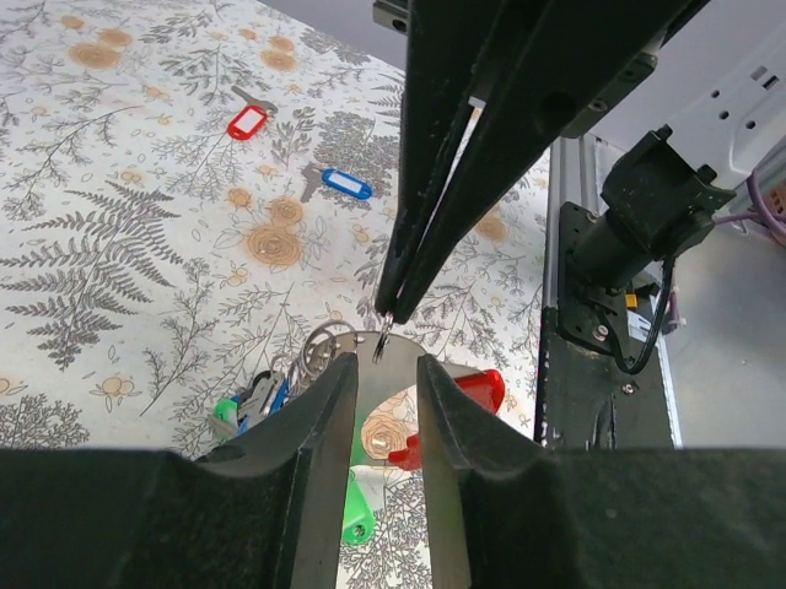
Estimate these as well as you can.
Q: Counting objects from the left edge of the photo, would the red curved handle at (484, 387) be counted before the red-and-silver clip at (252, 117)?
A: No.
Q: To make more packing room between the gripper and the red-and-silver clip, which direction should the red-and-silver clip be pushed, as seen from the camera, right or left?
A: Left.
Q: To stretch a string straight from the camera to one object, which needs the longer string, the red-and-silver clip or the red curved handle?
A: The red-and-silver clip.
